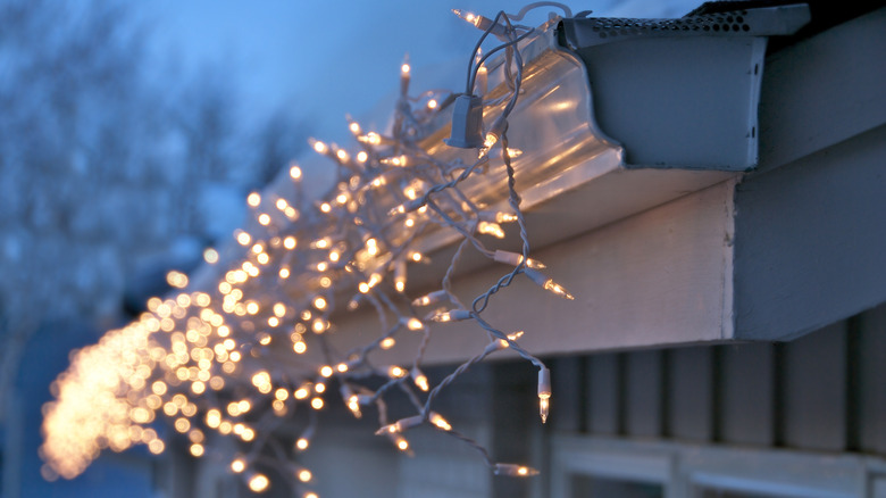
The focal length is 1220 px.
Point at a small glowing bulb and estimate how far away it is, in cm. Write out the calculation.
Position in the image: (544, 392)
Edge pixels: (543, 423), (544, 366)
Apparent size = √((544 − 543)² + (423 − 366)²) = 57 px
Real size ≈ 4.1 cm
Distance from the camera = focal length × real size ÷ apparent size = 1220 × 4.1 ÷ 57 = 87.8 cm
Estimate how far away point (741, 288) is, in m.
0.957
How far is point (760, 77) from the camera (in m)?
0.950
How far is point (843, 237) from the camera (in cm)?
99.8
